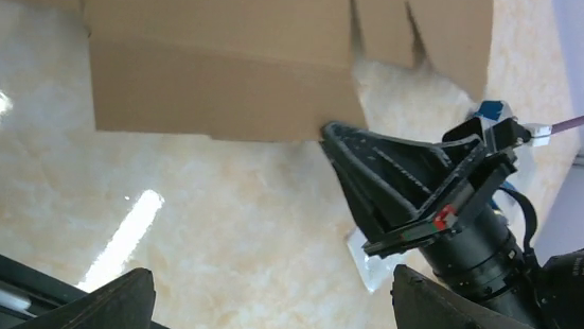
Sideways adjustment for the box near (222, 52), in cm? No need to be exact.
Left 3 cm
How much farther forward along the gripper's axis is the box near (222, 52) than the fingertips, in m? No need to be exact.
0.16 m
